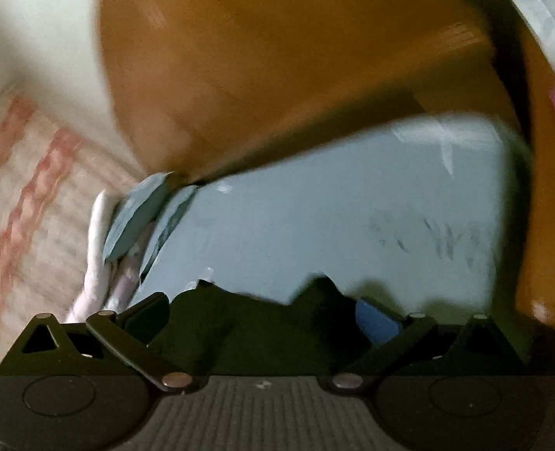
> Estimate depth: the point at (35, 281).
approximately 186.4 cm
> Range to the point at (160, 185)?
approximately 105.3 cm
> depth from camera for the point at (468, 83)
approximately 18.9 cm
> Measure the point at (468, 83) to the point at (160, 185), straight line.
approximately 106.4 cm
> What is the distance between the camera and the point at (23, 273)?
approximately 180.4 cm
> Verify: the point at (455, 189) has smaller depth from the camera than the point at (237, 163). Write 1 for yes and 0 for no.
1
> Find the distance between the point at (311, 208) and the camera.
approximately 34.9 cm
